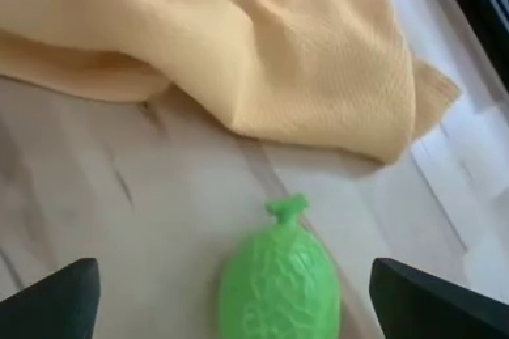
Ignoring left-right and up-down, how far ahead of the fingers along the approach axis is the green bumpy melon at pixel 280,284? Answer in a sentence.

Ignoring sideways offset, the green bumpy melon at pixel 280,284 is ahead of the fingertips along the tool axis by 4.1 cm.

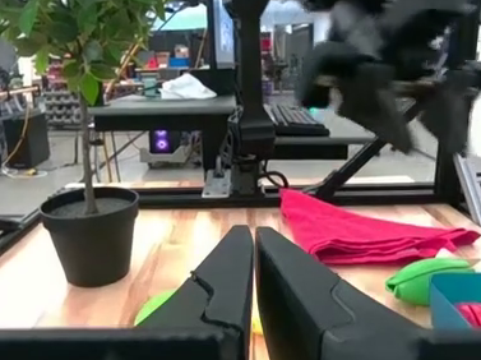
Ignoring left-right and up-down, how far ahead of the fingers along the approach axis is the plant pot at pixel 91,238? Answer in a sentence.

Ignoring sideways offset, the plant pot at pixel 91,238 is ahead of the fingertips along the tool axis by 33.7 cm.

